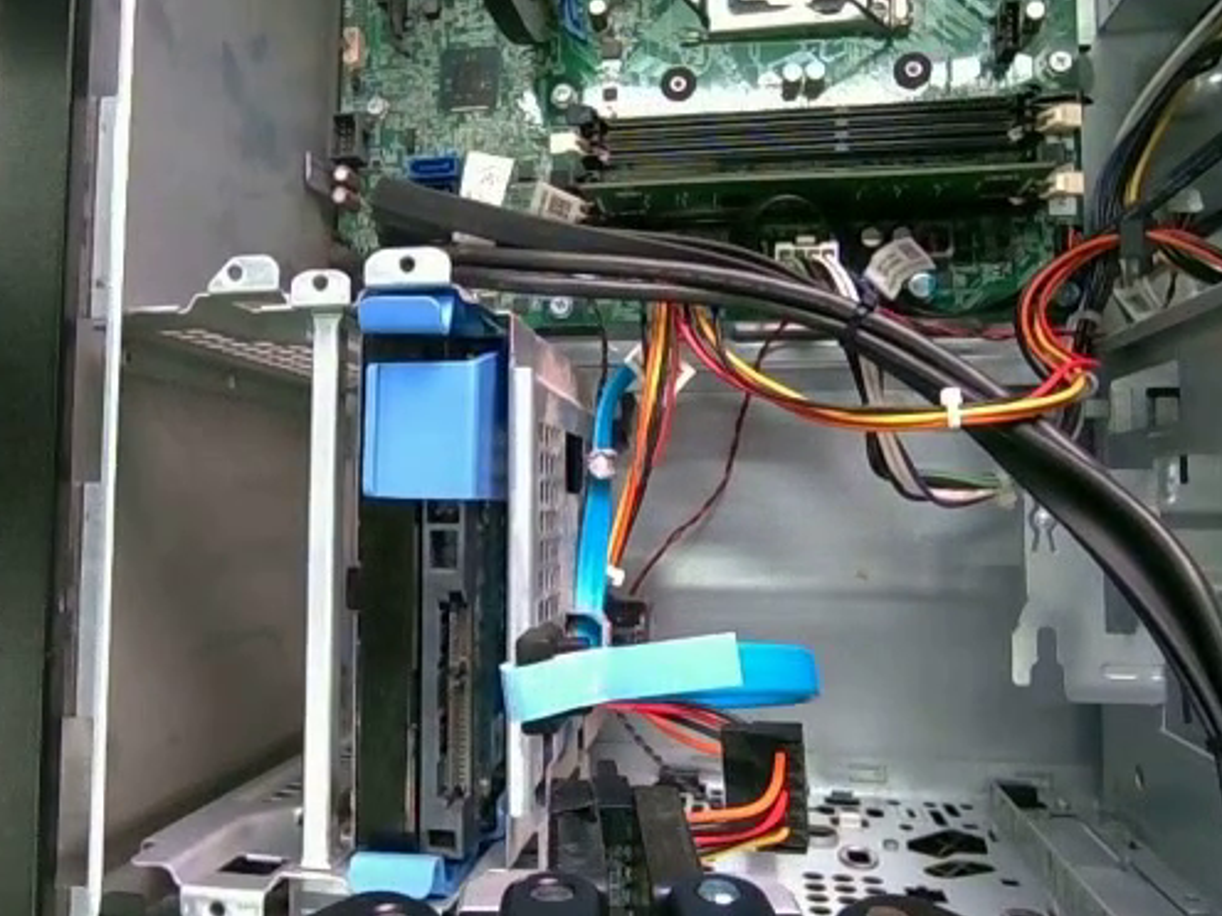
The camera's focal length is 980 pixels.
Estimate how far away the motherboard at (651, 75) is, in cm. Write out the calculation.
Real size: about 24.3 cm
Opposite edges: (341, 75), (1080, 75)
Apparent size = 1080 - 341 = 739 px
Depth = focal length * real size / apparent size = 980 * 24.3 / 739 = 32.2 cm
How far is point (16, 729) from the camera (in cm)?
17.8
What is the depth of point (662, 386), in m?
0.257
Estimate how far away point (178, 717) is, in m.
0.242
